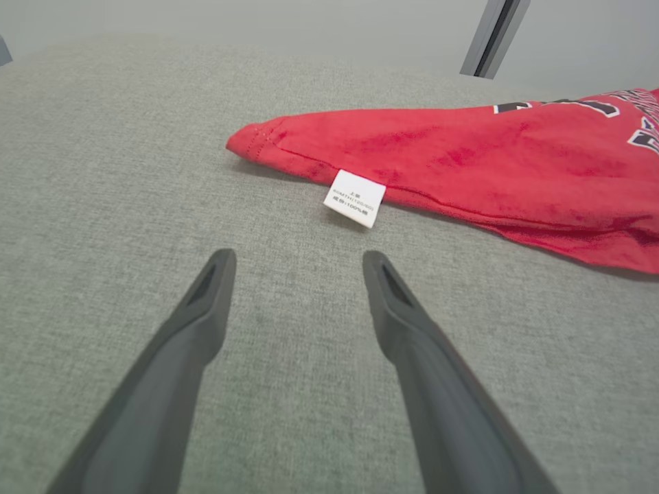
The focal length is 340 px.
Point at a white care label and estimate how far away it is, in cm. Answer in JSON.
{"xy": [355, 194], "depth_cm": 17.1}
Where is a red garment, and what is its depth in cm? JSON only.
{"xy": [602, 177], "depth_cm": 18.7}
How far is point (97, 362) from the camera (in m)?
0.118
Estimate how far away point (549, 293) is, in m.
0.153
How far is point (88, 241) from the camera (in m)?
0.151
